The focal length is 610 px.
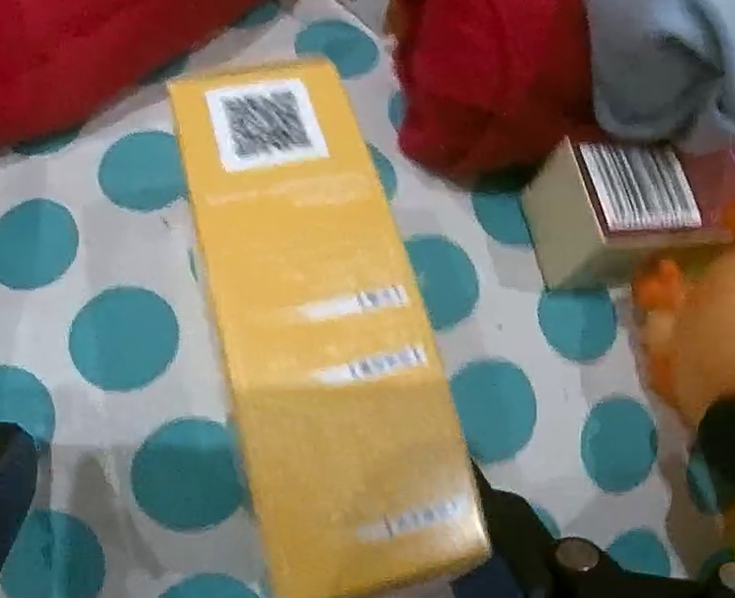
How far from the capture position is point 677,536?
0.135m

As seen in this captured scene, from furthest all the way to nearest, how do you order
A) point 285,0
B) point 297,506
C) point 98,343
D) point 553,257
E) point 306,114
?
1. point 285,0
2. point 553,257
3. point 98,343
4. point 306,114
5. point 297,506

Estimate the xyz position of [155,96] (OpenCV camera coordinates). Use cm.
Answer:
(-5.5, -5.5, 14.9)

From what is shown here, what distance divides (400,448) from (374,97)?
11.2cm

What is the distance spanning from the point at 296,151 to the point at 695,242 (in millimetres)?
100

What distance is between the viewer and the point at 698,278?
13.0cm

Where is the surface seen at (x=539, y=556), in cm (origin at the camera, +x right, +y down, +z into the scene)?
(2.7, 3.7, 8.1)

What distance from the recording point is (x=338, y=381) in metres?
0.080

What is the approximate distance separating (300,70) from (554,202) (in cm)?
7.2

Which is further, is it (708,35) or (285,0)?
(285,0)

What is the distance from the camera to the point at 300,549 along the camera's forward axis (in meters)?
0.072

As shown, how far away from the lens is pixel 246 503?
11.8cm

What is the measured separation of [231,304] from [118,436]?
57 millimetres

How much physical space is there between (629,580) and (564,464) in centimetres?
6.2

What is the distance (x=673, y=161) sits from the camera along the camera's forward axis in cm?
13.7

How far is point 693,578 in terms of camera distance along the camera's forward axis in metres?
0.132

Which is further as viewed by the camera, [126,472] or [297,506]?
[126,472]

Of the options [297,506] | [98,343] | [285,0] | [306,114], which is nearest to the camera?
[297,506]

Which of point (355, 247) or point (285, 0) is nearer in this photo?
point (355, 247)

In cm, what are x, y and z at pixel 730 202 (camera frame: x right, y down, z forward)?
(9.8, -2.3, 13.8)

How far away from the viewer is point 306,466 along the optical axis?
75 millimetres

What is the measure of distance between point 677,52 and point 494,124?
0.151ft

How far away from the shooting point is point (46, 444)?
0.113 m
